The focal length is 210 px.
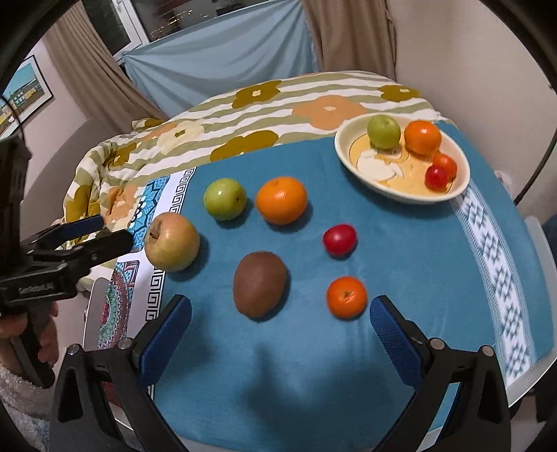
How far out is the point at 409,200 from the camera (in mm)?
197

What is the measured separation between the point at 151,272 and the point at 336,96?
936 mm

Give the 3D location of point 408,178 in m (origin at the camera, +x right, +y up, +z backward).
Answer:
(0.172, 0.079, -0.239)

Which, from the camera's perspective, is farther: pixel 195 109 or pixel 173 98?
pixel 173 98

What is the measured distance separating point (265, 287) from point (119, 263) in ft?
0.924

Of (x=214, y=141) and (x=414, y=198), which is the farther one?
(x=214, y=141)

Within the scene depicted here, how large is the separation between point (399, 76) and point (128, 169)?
5.540 ft

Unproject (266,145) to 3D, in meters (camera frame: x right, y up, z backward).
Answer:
(-0.044, 0.304, -0.659)

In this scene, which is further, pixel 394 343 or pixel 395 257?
pixel 395 257

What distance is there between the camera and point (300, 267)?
0.219 m

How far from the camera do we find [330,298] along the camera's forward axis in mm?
170

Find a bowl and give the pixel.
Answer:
(460, 181)

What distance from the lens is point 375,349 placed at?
6.17 inches

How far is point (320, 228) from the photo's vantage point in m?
0.237

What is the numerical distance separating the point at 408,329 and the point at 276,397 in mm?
145

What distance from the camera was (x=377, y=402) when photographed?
0.422 feet

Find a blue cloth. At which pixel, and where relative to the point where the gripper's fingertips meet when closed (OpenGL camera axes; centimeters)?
(400,278), offset (11.9, -0.5, -5.5)

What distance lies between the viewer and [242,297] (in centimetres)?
18.2

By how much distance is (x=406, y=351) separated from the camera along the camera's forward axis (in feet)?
0.213
